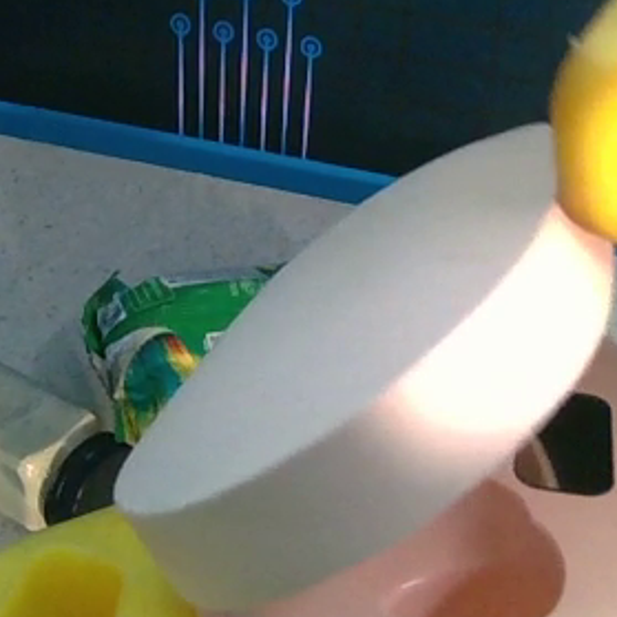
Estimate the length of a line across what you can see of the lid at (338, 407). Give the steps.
Real span ~ 3.7 cm
Endpoints: (153, 556), (569, 223)
Span in the image = sqrt((569 - 153)**2 + (556 - 223)**2) = 533 px
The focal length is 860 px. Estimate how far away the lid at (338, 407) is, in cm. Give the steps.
Distance = focal length * real span / span in the image = 860 * 3.7 / 533 = 6.0 cm
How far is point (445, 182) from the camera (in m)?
0.079
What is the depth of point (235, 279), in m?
0.457
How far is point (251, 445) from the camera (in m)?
0.057
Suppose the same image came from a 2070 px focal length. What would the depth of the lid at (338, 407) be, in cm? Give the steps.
Distance = focal length * real span / span in the image = 2070 * 3.7 / 533 = 14.4 cm
